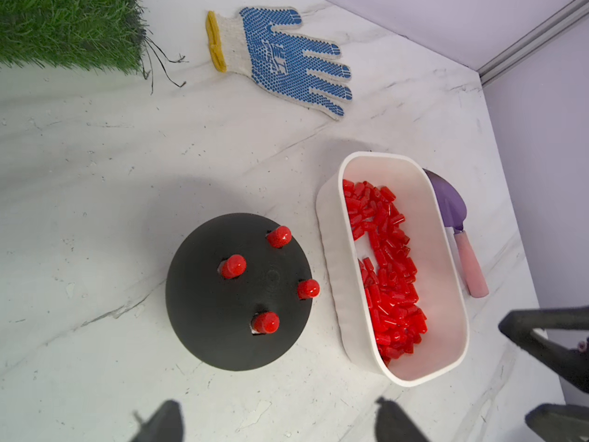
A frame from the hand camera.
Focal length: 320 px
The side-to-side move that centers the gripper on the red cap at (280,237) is 3 mm left.
